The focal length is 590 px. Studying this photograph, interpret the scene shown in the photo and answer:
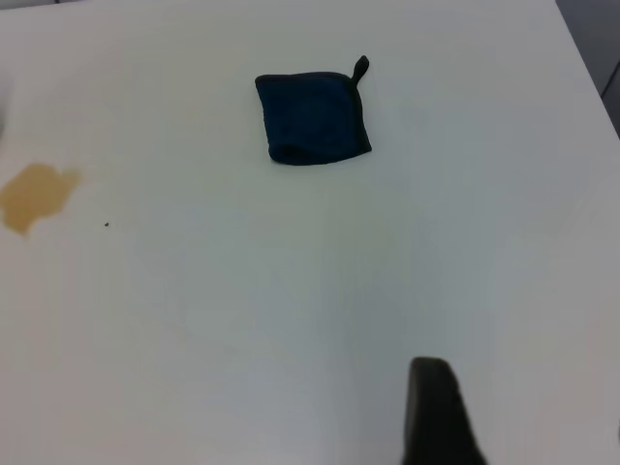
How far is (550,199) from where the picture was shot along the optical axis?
1.878ft

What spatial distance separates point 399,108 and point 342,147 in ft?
0.274

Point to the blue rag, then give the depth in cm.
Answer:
[312, 116], 62.1 cm

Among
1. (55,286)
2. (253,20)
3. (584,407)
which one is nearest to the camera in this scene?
(584,407)

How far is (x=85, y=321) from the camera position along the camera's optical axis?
1.735 ft

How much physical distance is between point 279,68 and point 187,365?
35.3 centimetres

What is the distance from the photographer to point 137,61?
2.253ft

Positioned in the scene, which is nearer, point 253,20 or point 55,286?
point 55,286

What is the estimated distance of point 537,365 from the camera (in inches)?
19.45

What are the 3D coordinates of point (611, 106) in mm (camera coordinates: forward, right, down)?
(980, 506, -217)

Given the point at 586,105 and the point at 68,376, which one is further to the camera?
the point at 586,105

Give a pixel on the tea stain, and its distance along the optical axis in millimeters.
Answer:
(38, 194), 599 millimeters

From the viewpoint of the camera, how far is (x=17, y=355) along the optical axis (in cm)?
51.6

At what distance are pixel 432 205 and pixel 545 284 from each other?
0.124 m

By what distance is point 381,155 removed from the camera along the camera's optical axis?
606 mm

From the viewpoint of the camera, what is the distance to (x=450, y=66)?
66.4cm

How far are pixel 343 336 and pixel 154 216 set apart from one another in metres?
0.221

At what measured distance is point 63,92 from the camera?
0.667 m

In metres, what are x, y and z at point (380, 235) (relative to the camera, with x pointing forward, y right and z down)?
(0.560, 0.072, -0.002)
